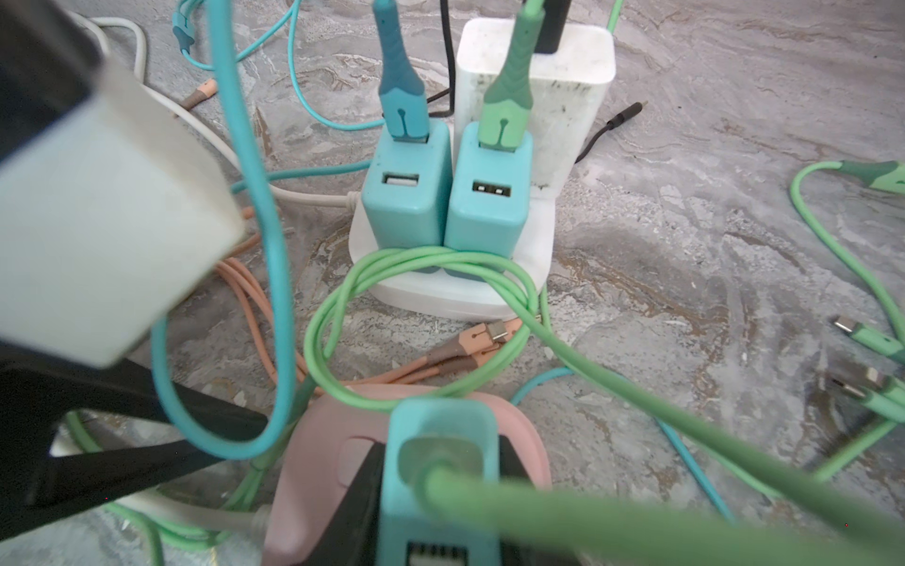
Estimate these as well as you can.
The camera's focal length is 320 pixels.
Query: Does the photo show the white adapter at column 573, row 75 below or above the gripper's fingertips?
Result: In the photo, the white adapter at column 573, row 75 is above the gripper's fingertips.
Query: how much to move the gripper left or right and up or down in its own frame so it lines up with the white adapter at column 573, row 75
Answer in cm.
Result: The in-plane displacement from the gripper axis to the white adapter at column 573, row 75 amounts to 5.0 cm right and 9.6 cm up.
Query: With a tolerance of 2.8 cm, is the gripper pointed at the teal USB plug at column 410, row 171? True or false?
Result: false
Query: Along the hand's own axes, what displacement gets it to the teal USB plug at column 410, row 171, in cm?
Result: Shift 0.5 cm left, 6.9 cm up and 4.9 cm forward.
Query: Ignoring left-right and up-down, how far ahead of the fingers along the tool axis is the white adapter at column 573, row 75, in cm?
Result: 6.2 cm ahead.
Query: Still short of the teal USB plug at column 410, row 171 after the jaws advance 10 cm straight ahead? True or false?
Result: false
